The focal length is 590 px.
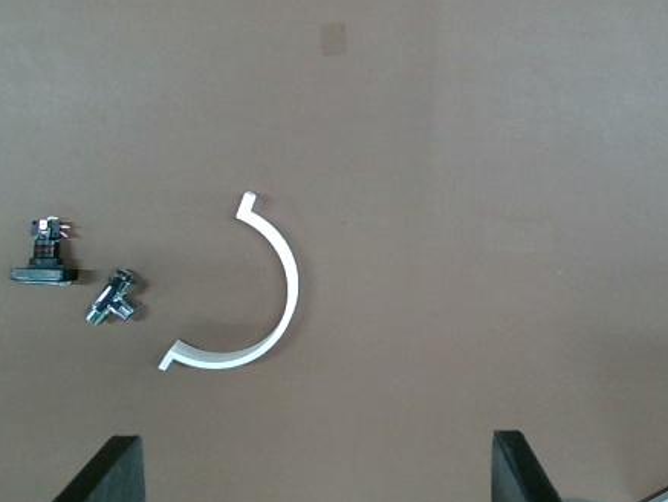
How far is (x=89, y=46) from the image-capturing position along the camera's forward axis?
1.846 feet

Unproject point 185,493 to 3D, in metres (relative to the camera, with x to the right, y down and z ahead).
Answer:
(-0.153, 0.251, 0.632)

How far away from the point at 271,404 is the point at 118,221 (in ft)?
0.78

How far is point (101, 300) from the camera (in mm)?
587

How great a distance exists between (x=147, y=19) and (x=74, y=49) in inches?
3.03

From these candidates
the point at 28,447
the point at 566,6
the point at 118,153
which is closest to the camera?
the point at 566,6

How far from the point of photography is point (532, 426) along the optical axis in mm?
603

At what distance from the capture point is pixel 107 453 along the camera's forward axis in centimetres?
14.4

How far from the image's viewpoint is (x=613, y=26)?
535 millimetres

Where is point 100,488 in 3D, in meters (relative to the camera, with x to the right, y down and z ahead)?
(-0.050, 0.051, 0.130)

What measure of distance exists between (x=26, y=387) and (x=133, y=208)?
0.717 ft

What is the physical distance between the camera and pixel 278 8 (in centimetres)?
54.8

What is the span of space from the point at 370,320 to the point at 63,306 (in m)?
0.31

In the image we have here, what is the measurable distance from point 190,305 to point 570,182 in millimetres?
392

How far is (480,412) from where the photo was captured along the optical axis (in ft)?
1.98

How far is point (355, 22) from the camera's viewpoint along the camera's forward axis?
54.7 cm

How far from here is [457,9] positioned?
1.773ft

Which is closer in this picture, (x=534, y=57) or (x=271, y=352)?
(x=534, y=57)

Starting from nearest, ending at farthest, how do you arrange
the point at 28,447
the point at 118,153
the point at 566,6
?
the point at 566,6 → the point at 118,153 → the point at 28,447

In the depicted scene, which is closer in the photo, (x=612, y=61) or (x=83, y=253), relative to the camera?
(x=612, y=61)

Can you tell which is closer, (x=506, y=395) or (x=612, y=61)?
(x=612, y=61)

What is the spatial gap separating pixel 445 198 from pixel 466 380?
185mm

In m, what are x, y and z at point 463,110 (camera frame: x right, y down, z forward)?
(0.124, -0.134, 0.555)
